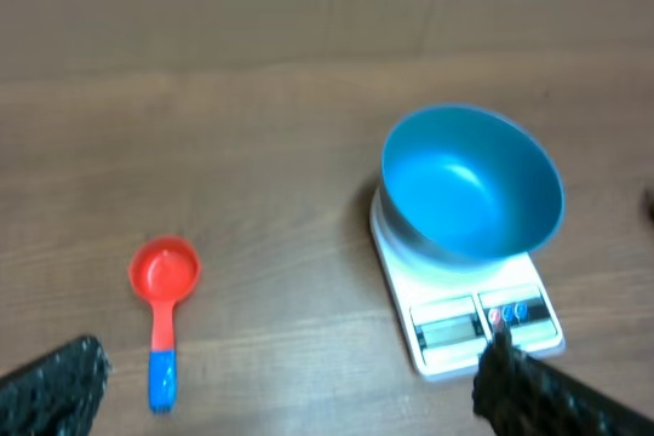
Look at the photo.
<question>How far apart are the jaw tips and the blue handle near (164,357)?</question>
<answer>around 28.9 centimeters</answer>
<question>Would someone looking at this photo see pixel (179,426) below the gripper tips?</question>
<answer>yes</answer>
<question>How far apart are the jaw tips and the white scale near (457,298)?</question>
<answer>around 33.3 centimeters</answer>
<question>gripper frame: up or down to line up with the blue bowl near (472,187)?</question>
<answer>down</answer>
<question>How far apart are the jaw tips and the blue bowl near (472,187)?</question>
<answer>around 39.2 centimeters</answer>
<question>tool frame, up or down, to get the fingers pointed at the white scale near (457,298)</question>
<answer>down</answer>
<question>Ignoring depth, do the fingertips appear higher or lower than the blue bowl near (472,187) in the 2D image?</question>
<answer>lower</answer>
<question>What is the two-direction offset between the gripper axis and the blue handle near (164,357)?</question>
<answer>left by 11.7 centimeters, down by 18.9 centimeters</answer>
